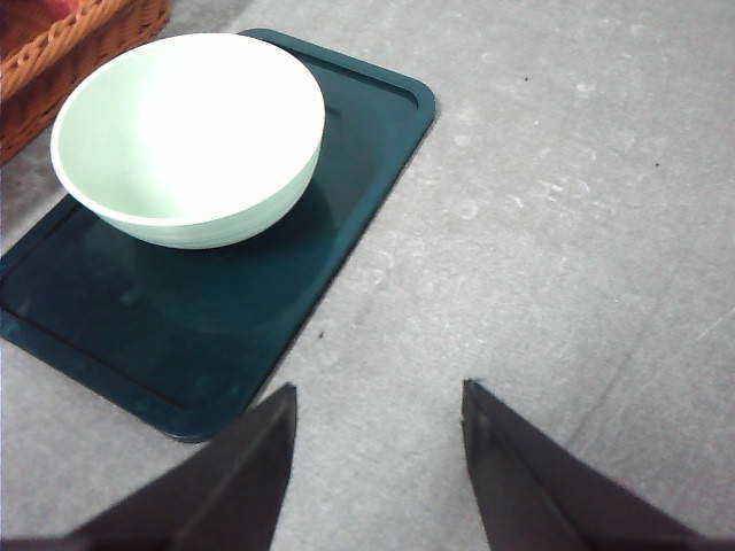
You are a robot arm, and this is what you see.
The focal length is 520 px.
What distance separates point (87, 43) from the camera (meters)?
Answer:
Estimated at 0.326 m.
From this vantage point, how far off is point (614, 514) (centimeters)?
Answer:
7.1 cm or so.
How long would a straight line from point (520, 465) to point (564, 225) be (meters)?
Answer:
Estimated: 0.246 m.
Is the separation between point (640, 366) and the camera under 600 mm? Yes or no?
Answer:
yes
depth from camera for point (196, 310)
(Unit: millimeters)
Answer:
It's 273 mm away.
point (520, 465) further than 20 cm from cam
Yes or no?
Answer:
no
